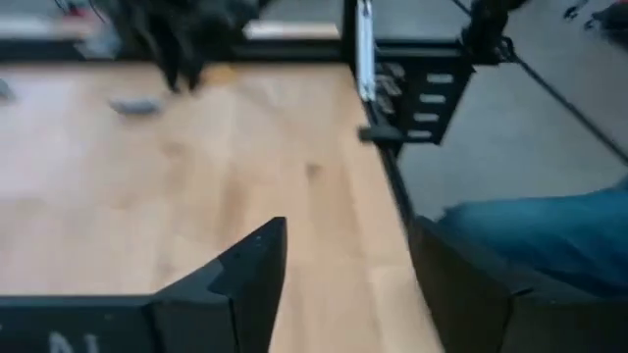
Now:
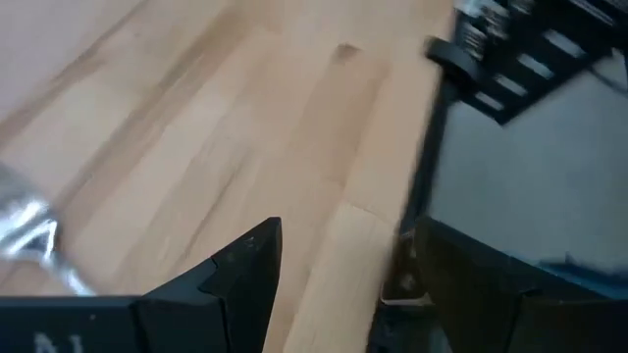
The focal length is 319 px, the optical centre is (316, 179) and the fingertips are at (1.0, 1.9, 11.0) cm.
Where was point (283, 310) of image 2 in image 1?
out of view
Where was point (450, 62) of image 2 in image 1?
[379, 136]
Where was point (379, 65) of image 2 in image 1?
[339, 168]
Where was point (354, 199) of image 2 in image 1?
[375, 261]
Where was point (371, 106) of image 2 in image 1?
[349, 194]
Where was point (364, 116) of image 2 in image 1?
[349, 203]
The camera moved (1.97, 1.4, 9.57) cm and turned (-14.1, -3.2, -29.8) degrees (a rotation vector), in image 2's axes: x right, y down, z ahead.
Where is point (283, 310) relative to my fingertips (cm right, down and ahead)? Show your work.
In image 1: out of view, so can't triangulate
Depth: about 17.6 cm
Right of the camera = (x - centre x) * depth / focal length = (283 - 316) * 17.6 / 319 = -1.8 cm
Down from the camera = (y - centre y) * depth / focal length = (310 - 179) * 17.6 / 319 = 7.2 cm
Offset = (right, down, depth) - fingertips = (-1.8, 7.2, 17.6) - (1.0, 1.9, 11.0) = (-2.8, 5.3, 6.6) cm
Is that point where the fingertips would close? no
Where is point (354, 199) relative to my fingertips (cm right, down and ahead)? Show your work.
In image 1: (375, 261)
Lens distortion: small
Corrected for the turn = (375, 261) rotated by (14.1, 3.2, 29.8) degrees = (362, 207)
Disparity in x = 362 - 354 = 8 px, too small to triangulate
Depth: about 21.8 cm
Right of the camera = (x - centre x) * depth / focal length = (354 - 316) * 21.8 / 319 = 2.6 cm
Down from the camera = (y - centre y) * depth / focal length = (199 - 179) * 21.8 / 319 = 1.4 cm
Offset = (right, down, depth) - fingertips = (2.6, 1.4, 21.8) - (1.0, 1.9, 11.0) = (1.6, -0.5, 10.8) cm
Is that point where the fingertips would close? no
